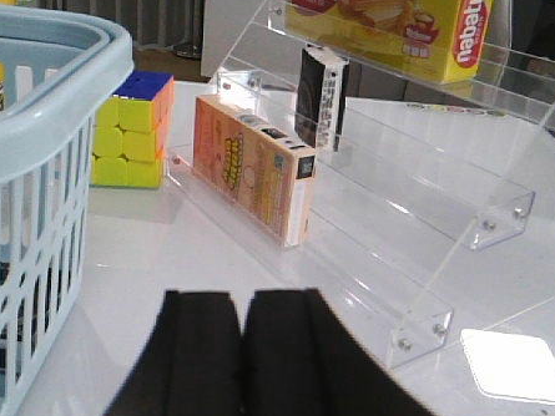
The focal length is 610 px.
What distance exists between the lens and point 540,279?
513 mm

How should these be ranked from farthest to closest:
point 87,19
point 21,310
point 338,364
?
1. point 87,19
2. point 21,310
3. point 338,364

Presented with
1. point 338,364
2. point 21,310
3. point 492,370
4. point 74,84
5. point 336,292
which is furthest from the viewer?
point 336,292

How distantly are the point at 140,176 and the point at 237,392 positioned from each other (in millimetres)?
498

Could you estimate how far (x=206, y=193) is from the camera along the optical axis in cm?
57.5

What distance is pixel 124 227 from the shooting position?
510 millimetres

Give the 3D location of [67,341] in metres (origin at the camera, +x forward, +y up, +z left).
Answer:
(0.383, -0.084, 0.131)

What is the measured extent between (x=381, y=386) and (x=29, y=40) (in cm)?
35.3

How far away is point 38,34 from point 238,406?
344mm

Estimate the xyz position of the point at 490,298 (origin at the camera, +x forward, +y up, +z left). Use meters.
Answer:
(0.481, -0.067, -0.159)

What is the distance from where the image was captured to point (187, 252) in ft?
1.606

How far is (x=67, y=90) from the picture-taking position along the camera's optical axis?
0.241 m

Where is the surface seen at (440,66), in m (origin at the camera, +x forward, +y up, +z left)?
(0.449, 0.102, -0.117)

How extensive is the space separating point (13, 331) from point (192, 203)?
28.6 cm

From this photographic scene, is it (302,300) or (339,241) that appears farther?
(339,241)

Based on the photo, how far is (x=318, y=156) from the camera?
509 mm

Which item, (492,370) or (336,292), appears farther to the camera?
(336,292)

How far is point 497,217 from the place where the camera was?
393 millimetres

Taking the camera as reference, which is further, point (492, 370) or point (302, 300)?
point (492, 370)

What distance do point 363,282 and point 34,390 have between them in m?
0.247

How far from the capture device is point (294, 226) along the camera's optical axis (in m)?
0.494

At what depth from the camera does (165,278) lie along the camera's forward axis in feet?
1.490

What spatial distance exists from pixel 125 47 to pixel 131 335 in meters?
0.184
